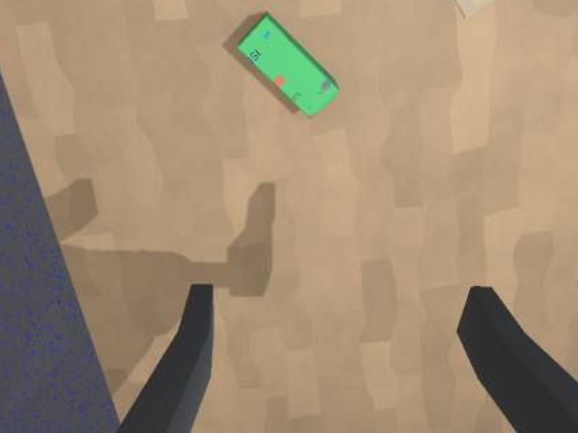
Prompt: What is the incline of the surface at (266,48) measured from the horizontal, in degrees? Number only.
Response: 0

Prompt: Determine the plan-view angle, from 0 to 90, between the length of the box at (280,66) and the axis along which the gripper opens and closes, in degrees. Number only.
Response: 42

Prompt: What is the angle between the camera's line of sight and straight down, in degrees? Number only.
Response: 28

